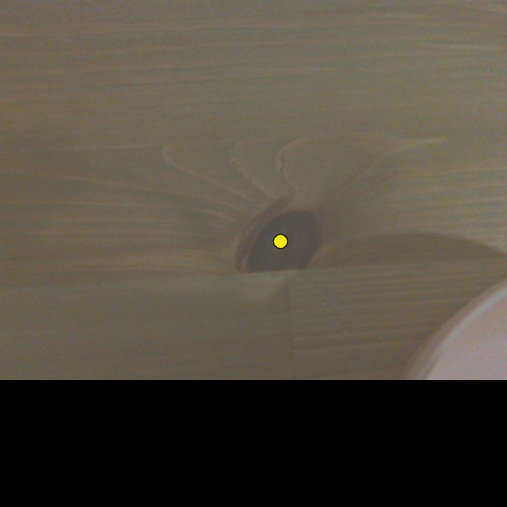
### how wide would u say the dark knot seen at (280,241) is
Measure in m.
0.023 m

